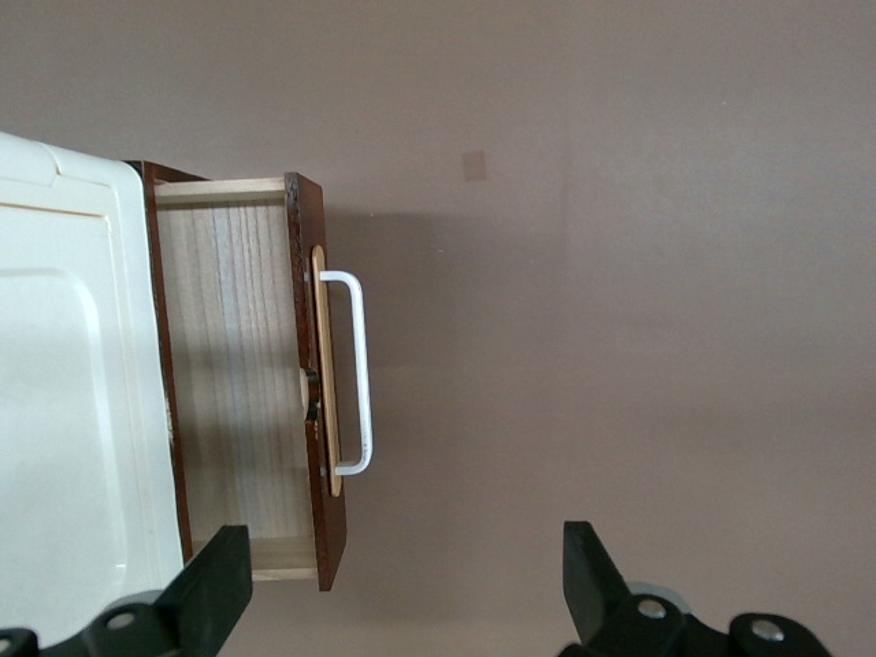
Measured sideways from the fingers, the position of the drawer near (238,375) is 155 mm to the left.
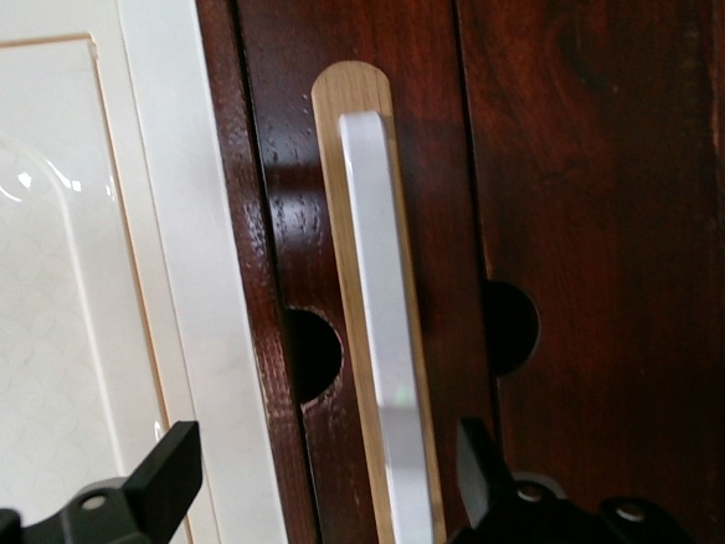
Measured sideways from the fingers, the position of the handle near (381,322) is 19 mm to the right.
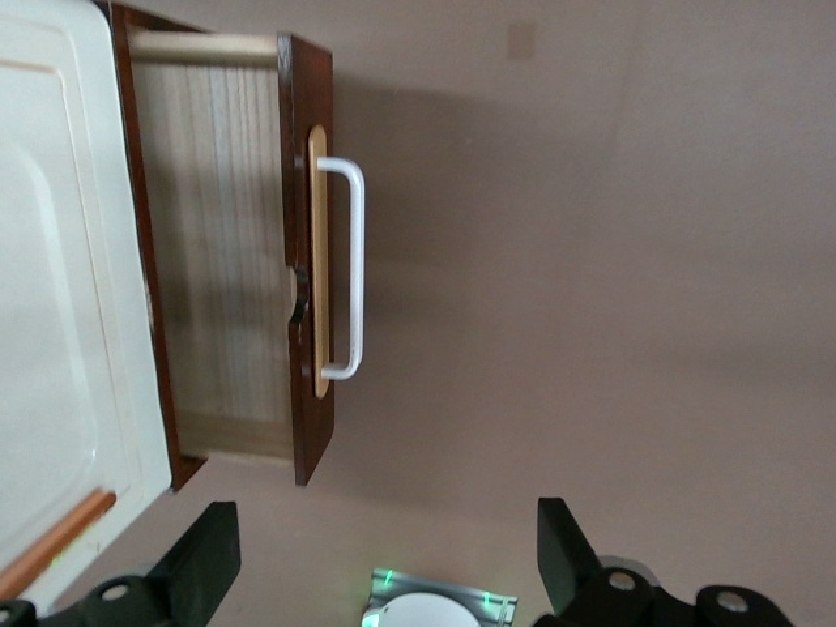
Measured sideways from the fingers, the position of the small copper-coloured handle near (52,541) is 199 mm to the left.
